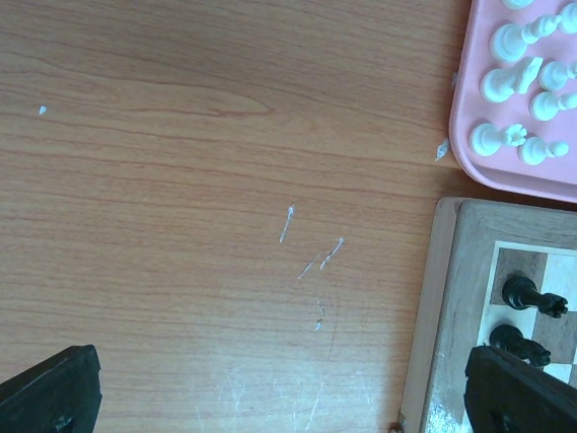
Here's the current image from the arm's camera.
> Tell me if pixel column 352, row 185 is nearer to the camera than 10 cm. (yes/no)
No.
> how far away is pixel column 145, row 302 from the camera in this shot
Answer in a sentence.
Pixel column 145, row 302 appears at a camera distance of 20.0 cm.
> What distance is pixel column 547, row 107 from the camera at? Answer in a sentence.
Looking through the camera, pixel column 547, row 107 is about 22.2 cm away.
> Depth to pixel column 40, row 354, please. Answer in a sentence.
From the lens, pixel column 40, row 354 is about 19.2 cm away.
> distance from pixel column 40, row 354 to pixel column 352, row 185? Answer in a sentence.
A straight line from pixel column 40, row 354 to pixel column 352, row 185 would be 18.2 cm long.
